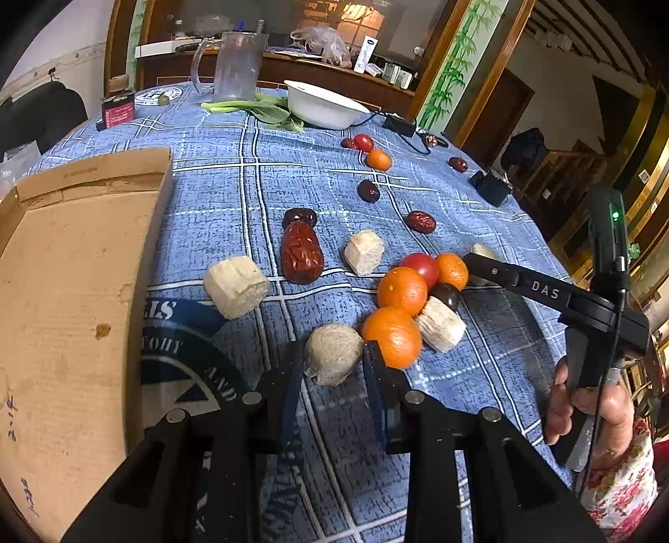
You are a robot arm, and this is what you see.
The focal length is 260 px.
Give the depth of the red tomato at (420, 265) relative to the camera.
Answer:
17.7 cm
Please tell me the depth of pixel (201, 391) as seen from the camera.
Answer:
10.6 cm
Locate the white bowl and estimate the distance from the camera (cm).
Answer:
(324, 109), 32.0 cm
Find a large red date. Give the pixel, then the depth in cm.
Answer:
(301, 252), 15.1 cm
